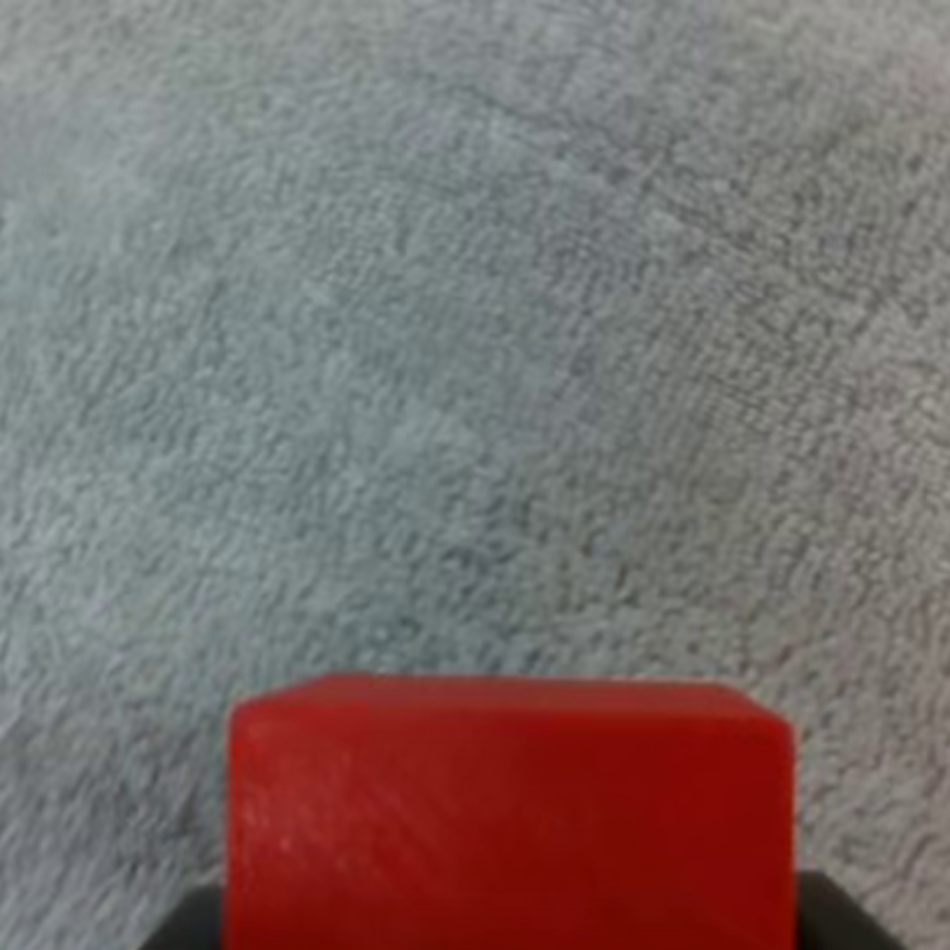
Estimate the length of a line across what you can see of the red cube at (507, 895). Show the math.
Real span ≈ 3.8 cm
Opposite edges: (228, 895), (793, 895)
Span in the image = 793 − 228 = 565 px
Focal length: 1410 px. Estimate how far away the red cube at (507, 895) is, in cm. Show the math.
Distance from the camera = focal length × real span / span in the image = 1410 × 3.8 / 565 = 9.5 cm
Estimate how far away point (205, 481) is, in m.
0.21
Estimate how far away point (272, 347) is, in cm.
21.2
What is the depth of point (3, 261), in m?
0.21
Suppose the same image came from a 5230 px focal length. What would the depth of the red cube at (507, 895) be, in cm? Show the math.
Distance from the camera = focal length × real span / span in the image = 5230 × 3.8 / 565 = 35.2 cm
